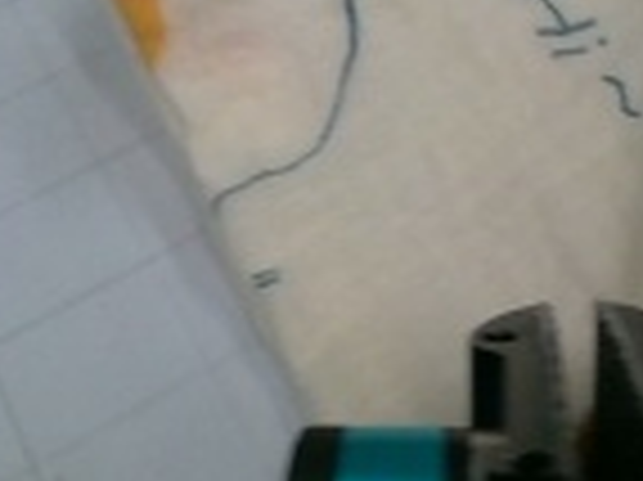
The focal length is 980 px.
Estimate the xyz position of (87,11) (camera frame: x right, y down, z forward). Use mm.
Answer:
(-37, -36, 170)

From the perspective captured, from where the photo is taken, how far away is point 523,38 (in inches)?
6.51

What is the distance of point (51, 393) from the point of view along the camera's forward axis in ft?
0.43

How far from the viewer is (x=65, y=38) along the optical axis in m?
0.17

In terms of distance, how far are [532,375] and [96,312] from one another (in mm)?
68

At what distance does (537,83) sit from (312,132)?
3.8 centimetres

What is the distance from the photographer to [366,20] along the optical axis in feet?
0.55

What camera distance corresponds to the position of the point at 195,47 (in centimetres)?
16.5

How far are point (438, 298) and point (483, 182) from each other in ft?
0.07

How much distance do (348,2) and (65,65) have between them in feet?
0.15

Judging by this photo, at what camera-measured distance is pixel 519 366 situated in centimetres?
9.4

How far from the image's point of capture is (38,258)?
0.471ft

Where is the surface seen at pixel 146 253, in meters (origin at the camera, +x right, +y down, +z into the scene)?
(-0.024, 0.002, 0.141)

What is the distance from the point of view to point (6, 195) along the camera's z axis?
15.1 cm

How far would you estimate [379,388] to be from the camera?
0.12 meters

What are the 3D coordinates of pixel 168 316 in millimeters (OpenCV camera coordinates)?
(-20, 11, 135)
